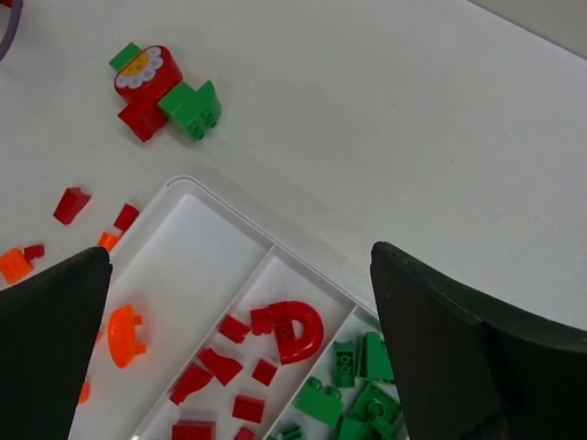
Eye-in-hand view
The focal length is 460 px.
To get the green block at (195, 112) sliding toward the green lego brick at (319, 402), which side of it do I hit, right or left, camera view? left
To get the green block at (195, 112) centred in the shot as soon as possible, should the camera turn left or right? left
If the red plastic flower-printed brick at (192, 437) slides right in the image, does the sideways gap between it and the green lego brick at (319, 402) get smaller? yes
